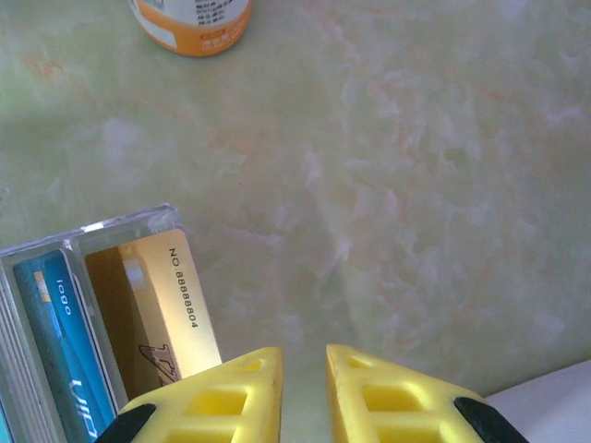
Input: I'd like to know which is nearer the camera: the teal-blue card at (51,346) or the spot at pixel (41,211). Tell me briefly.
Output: The teal-blue card at (51,346) is nearer.
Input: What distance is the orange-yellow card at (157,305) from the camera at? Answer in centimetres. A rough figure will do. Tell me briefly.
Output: Depth: 11 centimeters.
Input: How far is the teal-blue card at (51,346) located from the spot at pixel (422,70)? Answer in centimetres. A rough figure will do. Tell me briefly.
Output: Looks like 21 centimeters.
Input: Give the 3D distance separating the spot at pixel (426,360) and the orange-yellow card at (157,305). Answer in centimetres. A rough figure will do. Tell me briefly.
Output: I'd say 14 centimeters.
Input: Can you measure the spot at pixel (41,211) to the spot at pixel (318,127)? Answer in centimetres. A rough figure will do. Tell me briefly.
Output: About 13 centimeters, straight-line.
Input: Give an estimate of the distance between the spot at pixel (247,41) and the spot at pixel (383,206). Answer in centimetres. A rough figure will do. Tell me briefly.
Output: 11 centimeters
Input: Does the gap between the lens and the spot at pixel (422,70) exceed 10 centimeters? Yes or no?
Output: yes
